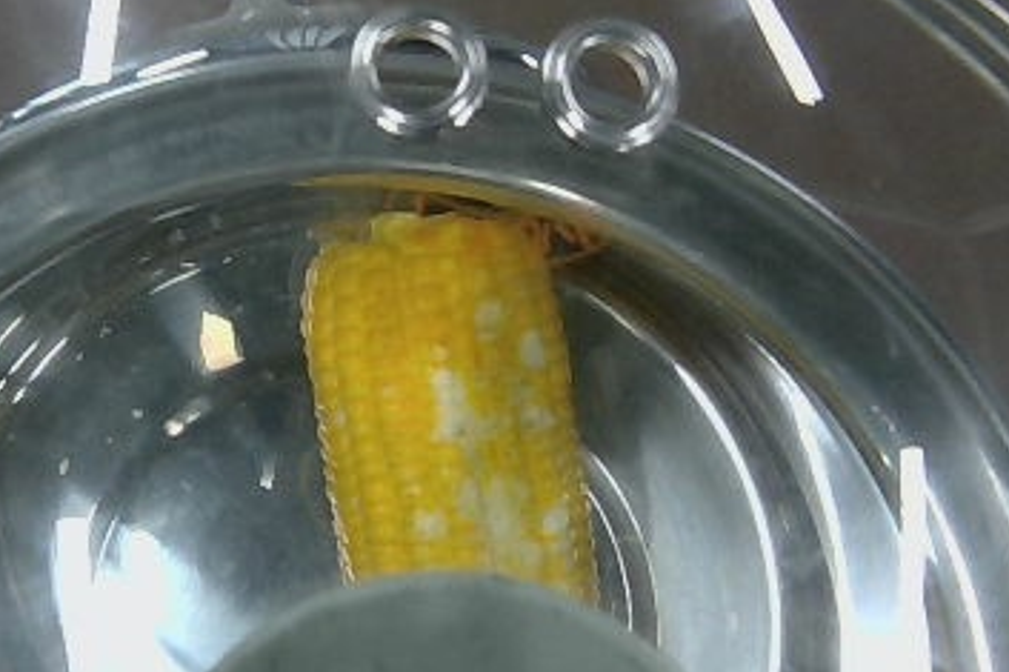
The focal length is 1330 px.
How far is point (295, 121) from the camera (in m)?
0.208
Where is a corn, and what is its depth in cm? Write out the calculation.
Location: (435, 338)
Opposite edges: (321, 431), (570, 395)
Apparent size = sqrt((570 - 321)^2 + (431 - 395)^2) = 252 px
Actual size ≈ 4.9 cm
Depth = focal length * actual size / apparent size = 1330 * 4.9 / 252 = 25.9 cm
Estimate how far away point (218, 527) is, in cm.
30.1
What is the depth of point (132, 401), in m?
0.294
